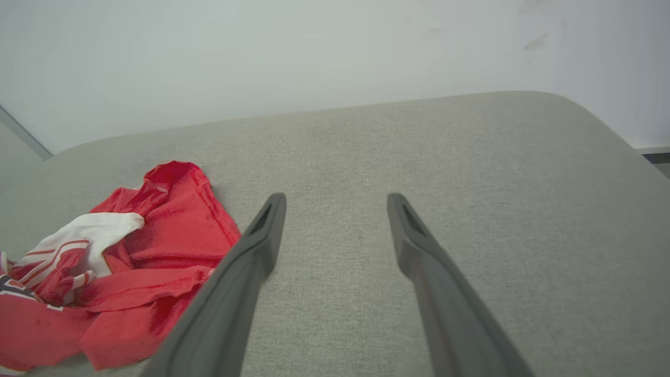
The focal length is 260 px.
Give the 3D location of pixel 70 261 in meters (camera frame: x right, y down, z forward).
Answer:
(-0.258, 0.074, 0.238)

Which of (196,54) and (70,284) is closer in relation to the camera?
(70,284)

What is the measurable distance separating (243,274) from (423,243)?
5.5cm

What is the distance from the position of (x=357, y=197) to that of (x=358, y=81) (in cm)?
40.3

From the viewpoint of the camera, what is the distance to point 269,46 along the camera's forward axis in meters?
0.556

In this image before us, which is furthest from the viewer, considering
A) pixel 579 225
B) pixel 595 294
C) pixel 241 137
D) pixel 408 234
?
pixel 241 137

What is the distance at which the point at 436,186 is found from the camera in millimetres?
284

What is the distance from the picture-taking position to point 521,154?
0.995 feet

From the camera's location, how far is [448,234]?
0.791ft

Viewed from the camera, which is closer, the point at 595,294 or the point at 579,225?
the point at 595,294

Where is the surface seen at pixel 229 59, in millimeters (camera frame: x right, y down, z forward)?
(-240, -290, 581)

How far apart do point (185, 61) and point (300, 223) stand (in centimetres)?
55.7

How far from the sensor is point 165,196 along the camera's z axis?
0.322 meters

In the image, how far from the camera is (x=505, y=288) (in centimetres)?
20.2

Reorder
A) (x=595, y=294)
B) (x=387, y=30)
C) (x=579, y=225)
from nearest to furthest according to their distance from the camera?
(x=595, y=294)
(x=579, y=225)
(x=387, y=30)

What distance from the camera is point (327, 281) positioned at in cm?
22.7

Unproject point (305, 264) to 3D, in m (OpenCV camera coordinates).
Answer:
(-0.026, 0.074, 0.241)

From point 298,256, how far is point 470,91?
0.571 metres

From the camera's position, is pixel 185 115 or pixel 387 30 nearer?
pixel 387 30

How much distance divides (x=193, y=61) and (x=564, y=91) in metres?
0.863

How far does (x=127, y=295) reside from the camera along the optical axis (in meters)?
0.218

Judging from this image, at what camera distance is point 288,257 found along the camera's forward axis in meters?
0.248

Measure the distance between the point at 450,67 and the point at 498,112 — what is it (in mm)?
235
